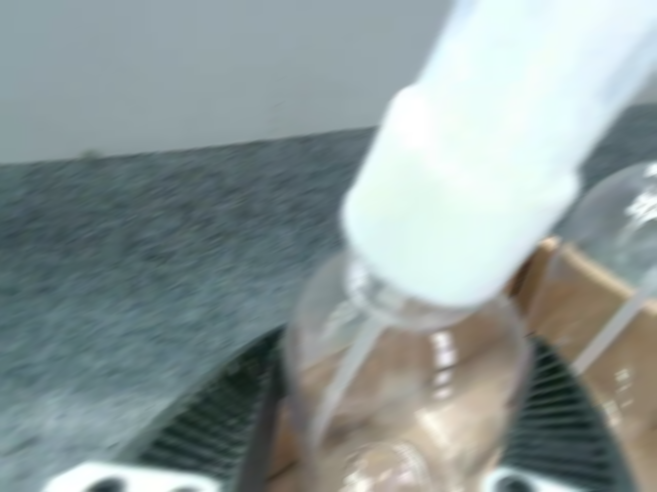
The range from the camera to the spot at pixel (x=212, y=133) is 27.7 cm.
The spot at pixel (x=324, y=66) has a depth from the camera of 26.4 cm.
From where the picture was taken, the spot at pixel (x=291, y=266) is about 20.7 cm away.
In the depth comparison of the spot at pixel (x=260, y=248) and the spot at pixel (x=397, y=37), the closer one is the spot at pixel (x=260, y=248).
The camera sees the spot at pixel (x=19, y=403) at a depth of 16.0 cm.
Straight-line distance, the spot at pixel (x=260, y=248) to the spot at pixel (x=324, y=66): 11.9 cm.
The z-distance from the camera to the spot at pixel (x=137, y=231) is 22.2 cm.
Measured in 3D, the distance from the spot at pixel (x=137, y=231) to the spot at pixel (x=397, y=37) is 17.5 cm.
